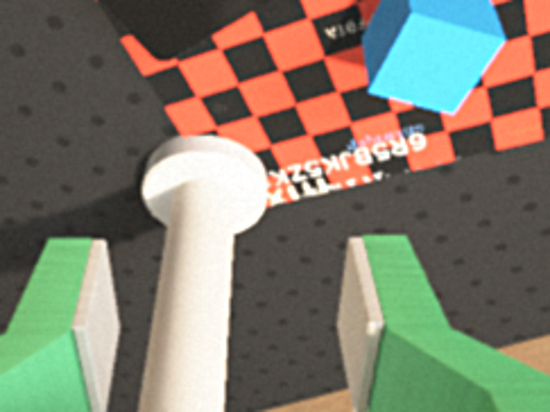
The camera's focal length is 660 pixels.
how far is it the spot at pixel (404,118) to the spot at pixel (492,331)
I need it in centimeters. Approximately 29.0 centimeters.
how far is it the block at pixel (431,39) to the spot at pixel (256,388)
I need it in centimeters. Approximately 50.4 centimeters.
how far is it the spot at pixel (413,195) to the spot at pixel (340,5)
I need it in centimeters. Approximately 17.4 centimeters.
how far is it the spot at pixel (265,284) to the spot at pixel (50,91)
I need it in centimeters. Approximately 25.8 centimeters.
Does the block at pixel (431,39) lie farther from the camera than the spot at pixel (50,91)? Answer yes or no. no
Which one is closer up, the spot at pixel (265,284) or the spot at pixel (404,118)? That's the spot at pixel (404,118).
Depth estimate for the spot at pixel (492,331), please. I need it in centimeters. Close to 64.4 centimeters.
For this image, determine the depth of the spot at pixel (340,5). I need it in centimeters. 38.5 centimeters.
